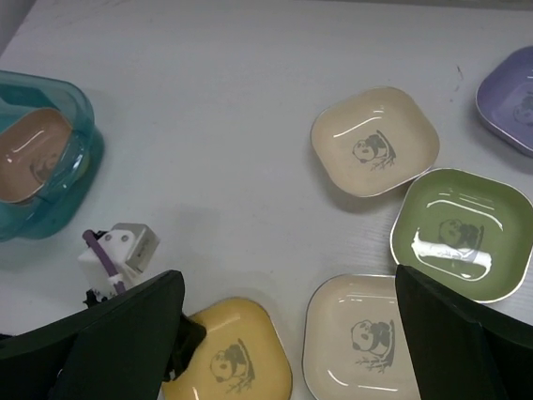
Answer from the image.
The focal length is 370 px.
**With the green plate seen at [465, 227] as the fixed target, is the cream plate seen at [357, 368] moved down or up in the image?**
up

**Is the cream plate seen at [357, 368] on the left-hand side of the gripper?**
nope

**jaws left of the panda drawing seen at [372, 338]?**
yep

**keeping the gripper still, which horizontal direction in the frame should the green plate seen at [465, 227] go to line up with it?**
left

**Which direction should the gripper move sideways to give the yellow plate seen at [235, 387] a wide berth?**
right

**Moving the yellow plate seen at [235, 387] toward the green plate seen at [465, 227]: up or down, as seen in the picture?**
up

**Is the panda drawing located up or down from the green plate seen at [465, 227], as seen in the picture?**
down

